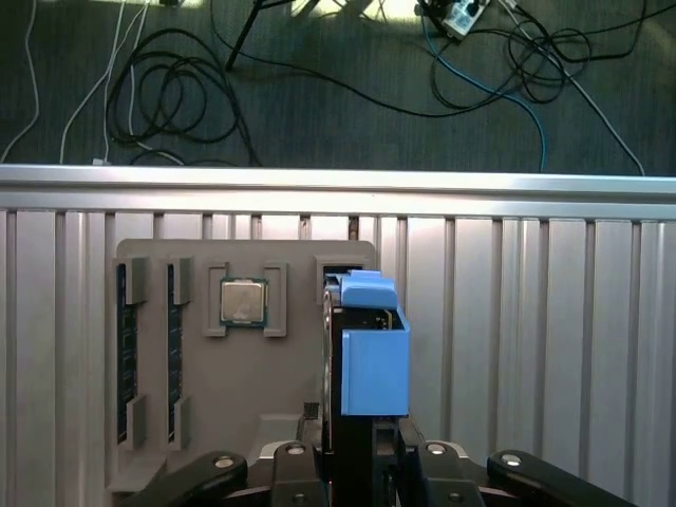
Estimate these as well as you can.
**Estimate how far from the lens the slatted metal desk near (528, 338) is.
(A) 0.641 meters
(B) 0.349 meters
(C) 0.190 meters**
B

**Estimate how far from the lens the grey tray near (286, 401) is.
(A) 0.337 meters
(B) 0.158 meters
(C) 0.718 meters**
A

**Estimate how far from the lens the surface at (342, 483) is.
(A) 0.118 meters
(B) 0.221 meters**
A

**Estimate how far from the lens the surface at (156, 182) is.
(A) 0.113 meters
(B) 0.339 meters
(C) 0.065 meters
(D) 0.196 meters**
B

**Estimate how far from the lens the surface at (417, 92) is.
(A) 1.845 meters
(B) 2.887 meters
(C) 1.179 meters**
C

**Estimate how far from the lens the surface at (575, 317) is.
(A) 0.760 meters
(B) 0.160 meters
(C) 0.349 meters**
C

